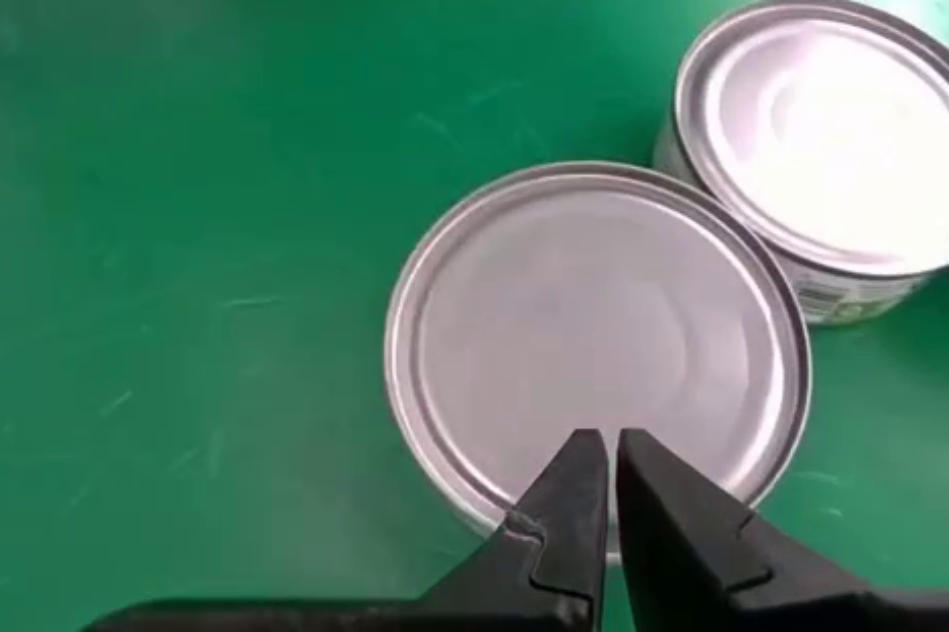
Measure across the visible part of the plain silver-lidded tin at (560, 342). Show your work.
Physical size ≈ 8.8 cm
Edges: (384, 359), (801, 321)
Size in pixels = √((801 − 384)² + (359 − 321)²) = 419 px
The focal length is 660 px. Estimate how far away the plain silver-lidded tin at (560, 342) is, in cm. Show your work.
Depth = focal length × physical size ÷ size in pixels = 660 × 8.8 ÷ 419 = 13.9 cm
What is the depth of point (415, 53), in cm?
20.7
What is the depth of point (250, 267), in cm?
17.4
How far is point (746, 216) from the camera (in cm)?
15.2
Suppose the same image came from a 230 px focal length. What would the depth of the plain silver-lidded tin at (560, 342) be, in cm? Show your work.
Depth = focal length × physical size ÷ size in pixels = 230 × 8.8 ÷ 419 = 4.8 cm
